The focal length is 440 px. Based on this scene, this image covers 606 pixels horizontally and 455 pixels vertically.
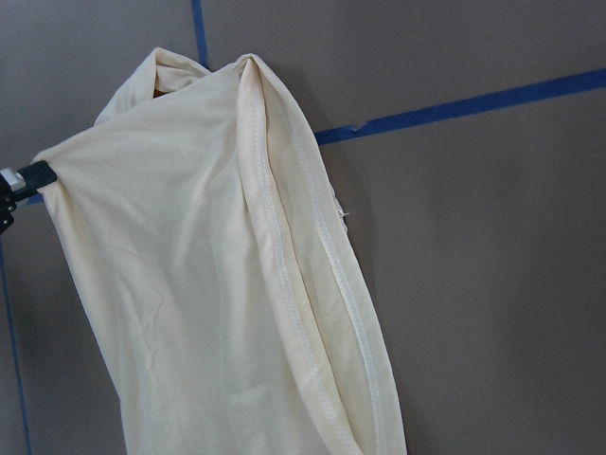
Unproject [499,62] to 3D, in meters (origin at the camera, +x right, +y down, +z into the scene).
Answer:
(0.114, -0.096, 0.256)

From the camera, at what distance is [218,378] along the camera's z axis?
1.226 ft

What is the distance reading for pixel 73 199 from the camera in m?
0.414

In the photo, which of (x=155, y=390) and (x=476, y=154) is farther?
(x=155, y=390)

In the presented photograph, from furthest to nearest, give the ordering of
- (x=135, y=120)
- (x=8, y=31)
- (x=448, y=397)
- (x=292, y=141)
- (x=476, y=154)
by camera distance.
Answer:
1. (x=8, y=31)
2. (x=135, y=120)
3. (x=292, y=141)
4. (x=448, y=397)
5. (x=476, y=154)

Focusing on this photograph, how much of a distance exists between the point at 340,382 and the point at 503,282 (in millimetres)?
128

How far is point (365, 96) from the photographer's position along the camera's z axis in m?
0.298

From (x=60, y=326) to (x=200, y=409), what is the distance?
0.802 ft

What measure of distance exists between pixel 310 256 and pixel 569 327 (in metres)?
0.165

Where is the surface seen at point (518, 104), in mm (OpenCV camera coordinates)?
(123, -70, 251)

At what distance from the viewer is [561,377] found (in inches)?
9.95

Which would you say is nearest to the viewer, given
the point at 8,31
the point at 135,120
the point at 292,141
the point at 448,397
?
the point at 448,397

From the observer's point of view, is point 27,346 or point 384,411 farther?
point 27,346

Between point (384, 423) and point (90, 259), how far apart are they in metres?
0.304

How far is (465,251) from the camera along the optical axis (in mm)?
270

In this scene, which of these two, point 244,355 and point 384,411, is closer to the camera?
point 384,411

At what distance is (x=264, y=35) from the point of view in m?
0.338

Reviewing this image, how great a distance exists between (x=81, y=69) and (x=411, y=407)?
44.8 centimetres

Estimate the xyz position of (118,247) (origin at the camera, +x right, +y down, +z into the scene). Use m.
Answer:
(-0.179, 0.021, 0.422)

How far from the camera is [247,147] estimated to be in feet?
1.046

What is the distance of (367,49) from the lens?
0.969ft

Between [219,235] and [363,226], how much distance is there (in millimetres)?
123

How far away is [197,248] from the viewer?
375 millimetres
